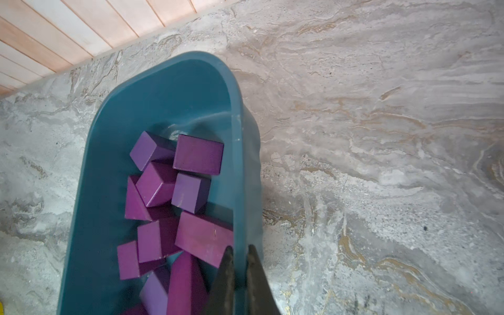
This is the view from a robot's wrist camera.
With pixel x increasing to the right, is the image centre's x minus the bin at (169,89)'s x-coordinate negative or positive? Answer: Positive.
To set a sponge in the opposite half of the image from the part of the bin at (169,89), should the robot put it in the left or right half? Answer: Right.
